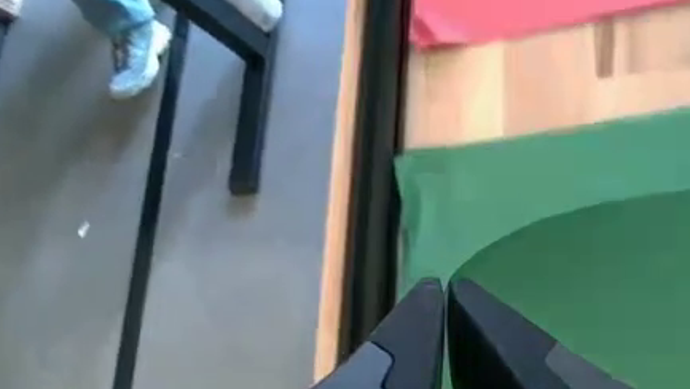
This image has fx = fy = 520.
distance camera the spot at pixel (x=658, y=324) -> Somewhere near 18.9 centimeters.
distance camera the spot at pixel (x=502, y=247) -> Somewhere near 22.9 centimeters.
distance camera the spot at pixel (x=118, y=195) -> Somewhere near 153.6 centimeters.
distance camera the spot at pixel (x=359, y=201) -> Somewhere near 25.6 centimeters.
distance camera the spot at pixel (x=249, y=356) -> Somewhere near 117.6 centimeters.
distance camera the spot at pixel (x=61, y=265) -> Somewhere near 157.9 centimeters.
